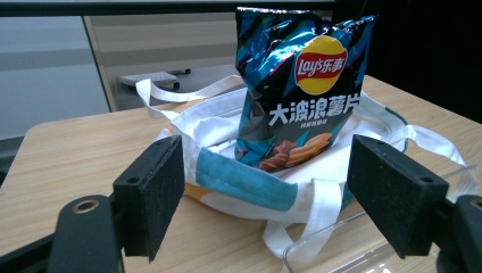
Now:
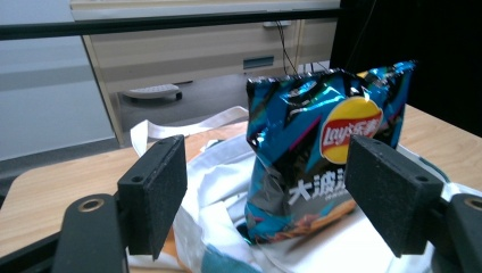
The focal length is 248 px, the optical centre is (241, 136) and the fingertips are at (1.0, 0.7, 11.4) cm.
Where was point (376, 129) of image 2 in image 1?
[343, 67]
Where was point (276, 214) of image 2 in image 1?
[259, 140]
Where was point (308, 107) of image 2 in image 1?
[286, 40]
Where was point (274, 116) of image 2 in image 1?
[258, 45]
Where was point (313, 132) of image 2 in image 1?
[289, 62]
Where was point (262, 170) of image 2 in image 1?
[248, 101]
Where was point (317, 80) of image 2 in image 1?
[293, 19]
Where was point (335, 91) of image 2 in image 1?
[308, 29]
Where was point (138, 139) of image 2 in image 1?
[143, 90]
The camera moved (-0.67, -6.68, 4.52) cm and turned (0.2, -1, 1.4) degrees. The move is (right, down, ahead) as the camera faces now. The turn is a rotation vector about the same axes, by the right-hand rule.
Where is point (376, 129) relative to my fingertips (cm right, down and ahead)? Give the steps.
Match in image 1: (343, 67)
Lens distortion: small
Without the rotation = (343, 67) rotated by (-0.2, 1, -1.4) degrees = (346, 65)
Disparity in y = 65 - 129 = -64 px
Pixels from centre = 65 - 136 = -71 px
Depth = (focal length · move down - pixels from centre · move ahead) / disparity = (248 · (-6.68) - (-71) · 4.52) / (-64) = (-1656.64 - (-320.92)) / (-64) = -1335.72 / (-64) = 20.9 cm
Right of the camera = (x - centre x) · depth / focal length = (376 - 241) · 20.9 / 248 = 11.4 cm
Down from the camera = (y - centre y) · depth / focal length = (129 - 136) · 20.9 / 248 = -0.6 cm
From the fingertips = (right, down, depth) - fingertips = (11.4, -0.6, 20.9) - (1.0, 0.7, 11.4) = (10.4, -1.3, 9.5) cm
If I closed now, would that point be between the fingertips? no
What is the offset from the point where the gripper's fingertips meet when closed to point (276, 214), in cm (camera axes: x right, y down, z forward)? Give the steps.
Match in image 1: (259, 140)
Lens distortion: small
Without the rotation = (259, 140) rotated by (-0.2, 1, -1.4) degrees = (263, 140)
Disparity in y = 140 - 214 = -74 px
Pixels from centre = 140 - 136 = 4 px
Depth = (focal length · move down - pixels from centre · move ahead) / disparity = (248 · (-6.68) - 4 · 4.52) / (-74) = (-1656.64 - 18.08) / (-74) = -1674.72 / (-74) = 22.6 cm
Right of the camera = (x - centre x) · depth / focal length = (276 - 241) · 22.6 / 248 = 3.2 cm
Down from the camera = (y - centre y) · depth / focal length = (214 - 136) · 22.6 / 248 = 7.1 cm
From the fingertips = (right, down, depth) - fingertips = (3.2, 7.1, 22.6) - (1.0, 0.7, 11.4) = (2.2, 6.4, 11.2) cm
If I closed now, would that point be between the fingertips? no
